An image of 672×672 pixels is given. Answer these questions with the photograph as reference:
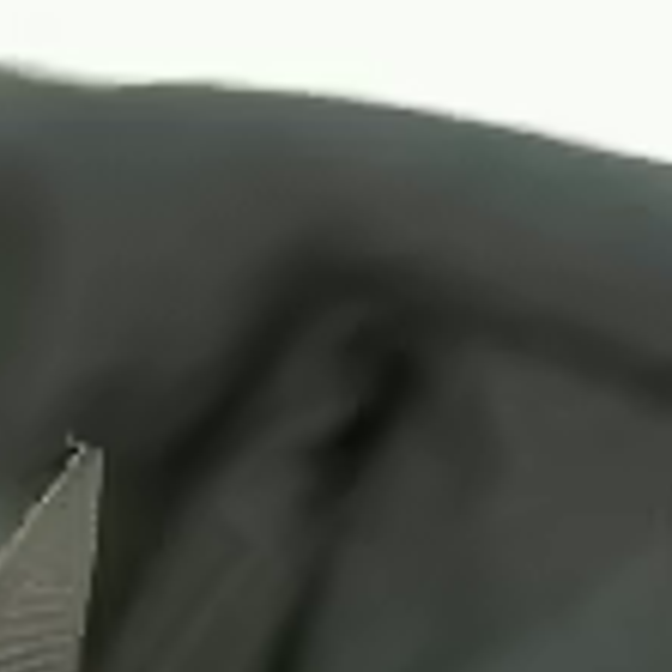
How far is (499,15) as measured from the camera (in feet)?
0.94

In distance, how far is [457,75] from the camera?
0.29m

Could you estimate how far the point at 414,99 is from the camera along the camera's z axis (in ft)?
0.93

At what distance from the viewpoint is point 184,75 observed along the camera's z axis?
251mm

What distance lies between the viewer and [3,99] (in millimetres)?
232

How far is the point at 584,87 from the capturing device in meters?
0.31
